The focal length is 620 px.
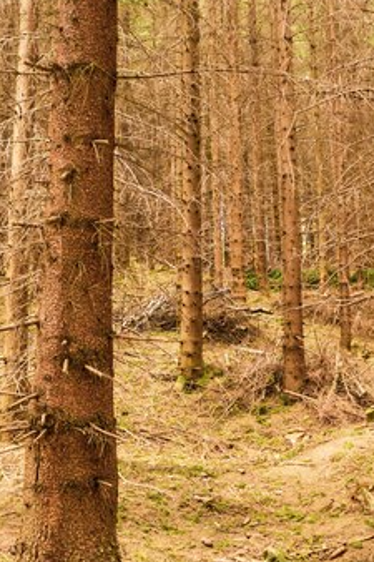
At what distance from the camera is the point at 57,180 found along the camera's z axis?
11.0ft

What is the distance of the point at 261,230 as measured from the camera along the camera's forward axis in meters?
25.3

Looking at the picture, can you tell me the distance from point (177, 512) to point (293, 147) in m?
5.24

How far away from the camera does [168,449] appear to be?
744 cm

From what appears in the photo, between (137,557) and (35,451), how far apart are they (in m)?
1.47

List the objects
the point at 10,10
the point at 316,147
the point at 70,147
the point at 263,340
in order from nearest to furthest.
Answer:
the point at 70,147, the point at 10,10, the point at 263,340, the point at 316,147

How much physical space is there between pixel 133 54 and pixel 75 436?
8.35 feet

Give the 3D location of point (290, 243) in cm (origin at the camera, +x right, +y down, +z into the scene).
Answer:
(150, -55, 897)

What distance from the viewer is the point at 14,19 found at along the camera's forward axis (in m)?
5.61

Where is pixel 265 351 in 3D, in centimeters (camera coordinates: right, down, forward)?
(129, 113, 1040)

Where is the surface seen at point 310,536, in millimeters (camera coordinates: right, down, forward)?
(961, 1960, 5088)

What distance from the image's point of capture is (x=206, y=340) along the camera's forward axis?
39.2 ft

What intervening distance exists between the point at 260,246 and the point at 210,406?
41.0 ft

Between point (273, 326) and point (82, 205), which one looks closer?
point (82, 205)

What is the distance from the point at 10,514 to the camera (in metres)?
5.09

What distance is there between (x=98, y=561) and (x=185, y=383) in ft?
21.0

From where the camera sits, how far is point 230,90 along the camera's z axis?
41.1 ft

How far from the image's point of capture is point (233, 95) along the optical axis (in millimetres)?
12195

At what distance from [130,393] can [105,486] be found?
6.06 metres

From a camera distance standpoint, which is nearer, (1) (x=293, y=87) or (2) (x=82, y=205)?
(2) (x=82, y=205)

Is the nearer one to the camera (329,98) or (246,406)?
(329,98)

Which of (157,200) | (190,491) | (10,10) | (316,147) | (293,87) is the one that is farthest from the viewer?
(316,147)

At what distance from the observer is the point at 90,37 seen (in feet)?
11.0
